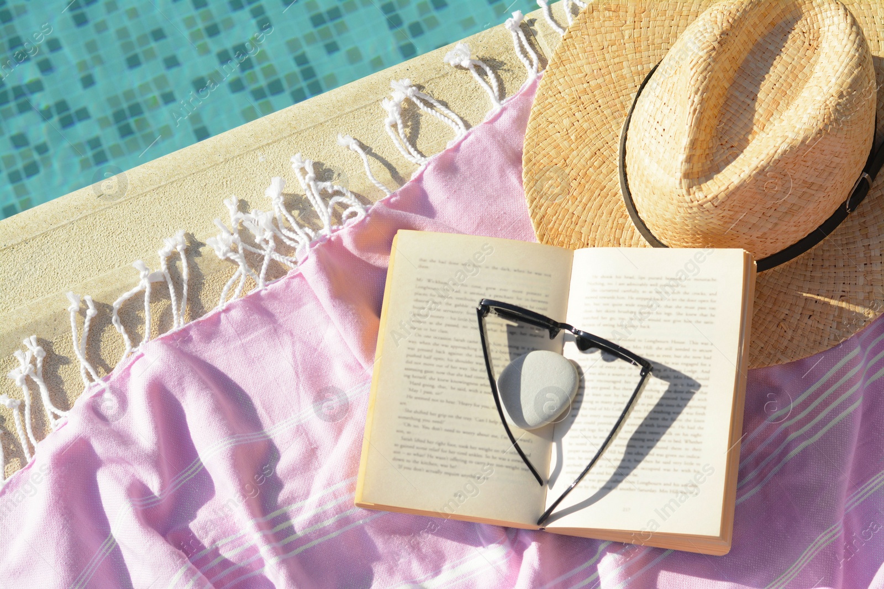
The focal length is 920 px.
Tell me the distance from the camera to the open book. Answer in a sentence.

The camera is 63.7 cm from the open book.

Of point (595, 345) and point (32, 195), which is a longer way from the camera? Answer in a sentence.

That's point (32, 195).

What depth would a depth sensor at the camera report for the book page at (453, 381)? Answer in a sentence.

It's roughly 66.3 cm from the lens.

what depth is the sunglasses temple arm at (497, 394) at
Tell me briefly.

Roughly 63.8 cm.

